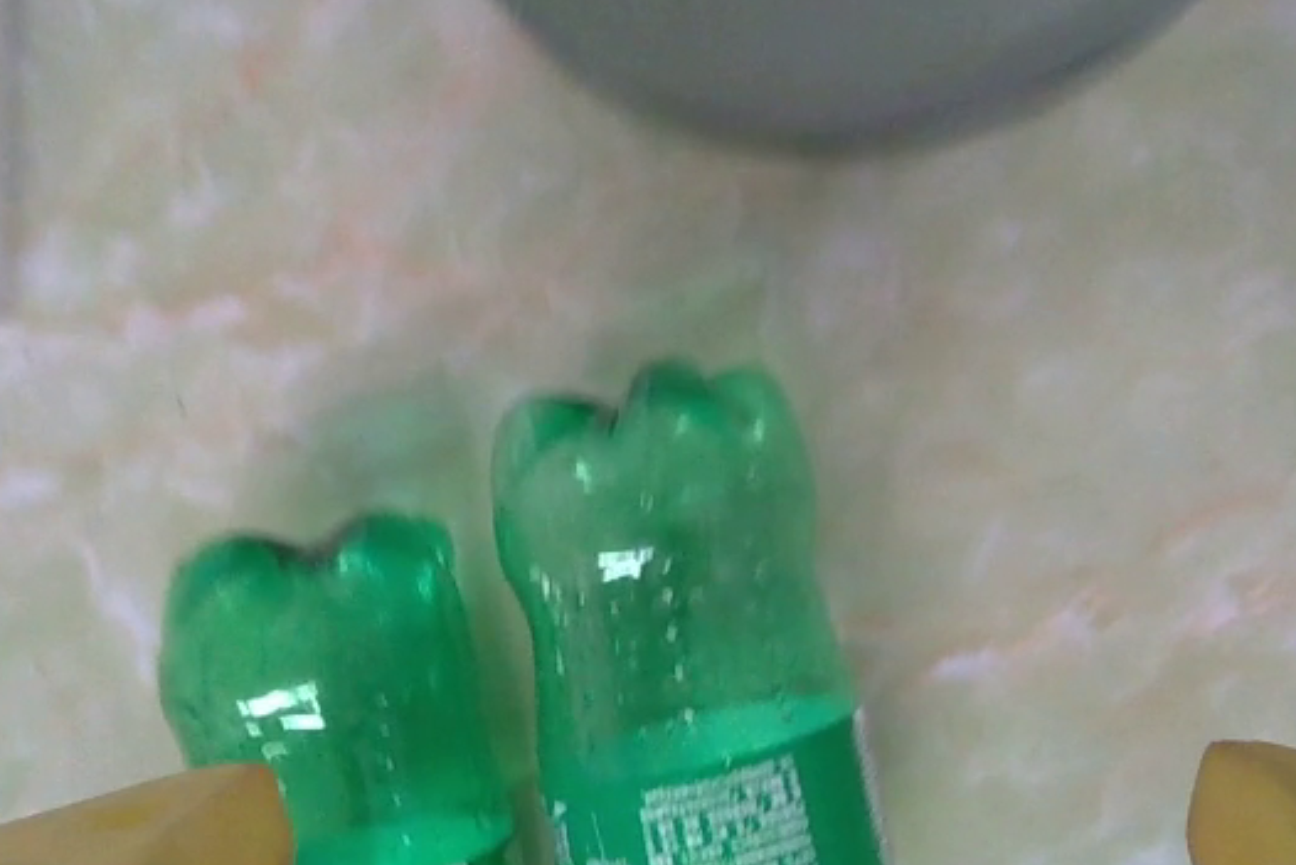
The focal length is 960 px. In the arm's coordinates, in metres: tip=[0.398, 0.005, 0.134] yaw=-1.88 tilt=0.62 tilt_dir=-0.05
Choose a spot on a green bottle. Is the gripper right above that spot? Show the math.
Green bottle: at (708, 794)
Where the gripper would land: (811, 709)
Error right in the picture ≈ -0.016 m
Error up in the picture ≈ -0.011 m
Picture right, in the arm's axes = (cos(yaw), sin(yaw)) = (cos(-1.88), sin(-1.88)) = (-0.304, -0.953)
Picture up, in the arm's axes = (-sin(yaw), cos(yaw)) = (0.953, -0.304)
Move = error right × picture right + error up × picture up = -0.016 × (-0.304, -0.953) + (-0.011) × (0.953, -0.304) = (-0.006, 0.019) m
Target = tip + move = (0.398, 0.005) + (-0.006, 0.019) = (0.392, 0.024) m
Length of the move = √((-0.006)² + 0.019²) = 0.01992 m
Lined up (within 0.02 m)? 0.01992 < 0.02, so yes
